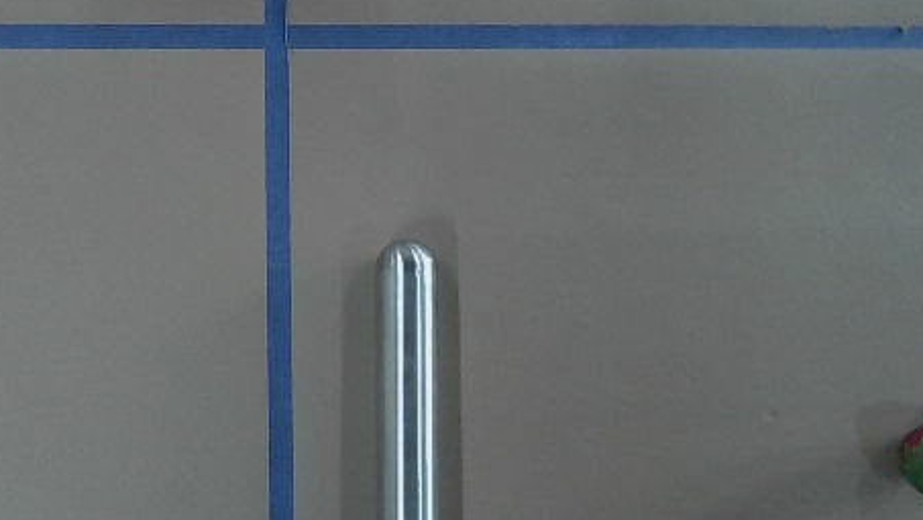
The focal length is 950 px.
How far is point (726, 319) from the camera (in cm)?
39.7
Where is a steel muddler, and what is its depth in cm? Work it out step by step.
Location: (408, 470)
Edge pixels: (382, 473), (435, 473)
Apparent size = 435 - 382 = 53 px
Physical size ≈ 2.1 cm
Depth = focal length * physical size / apparent size = 950 * 2.1 / 53 = 37.6 cm
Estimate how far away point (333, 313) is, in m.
0.387
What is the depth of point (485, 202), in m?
0.391
